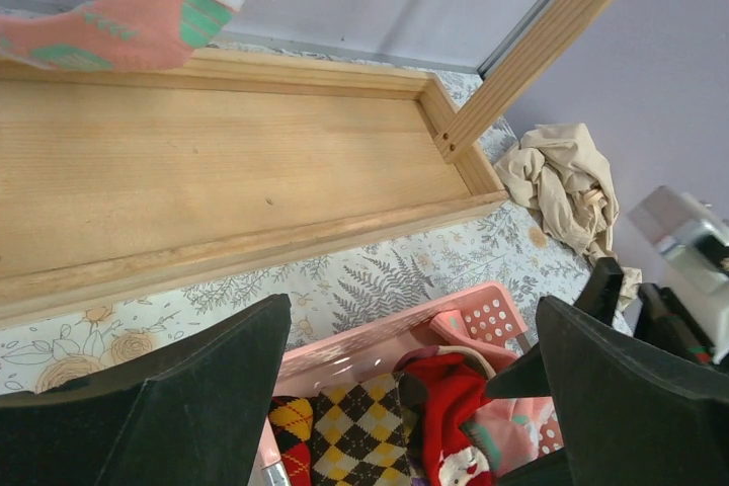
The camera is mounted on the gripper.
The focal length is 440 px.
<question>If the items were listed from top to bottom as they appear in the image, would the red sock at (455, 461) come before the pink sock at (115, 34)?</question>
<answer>no</answer>
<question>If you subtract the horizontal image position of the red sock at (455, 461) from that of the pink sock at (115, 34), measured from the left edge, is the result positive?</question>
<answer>no</answer>
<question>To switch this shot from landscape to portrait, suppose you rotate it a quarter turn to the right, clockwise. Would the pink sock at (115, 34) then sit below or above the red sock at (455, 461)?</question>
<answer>above</answer>
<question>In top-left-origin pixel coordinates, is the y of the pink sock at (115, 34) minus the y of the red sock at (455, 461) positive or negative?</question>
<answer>negative</answer>
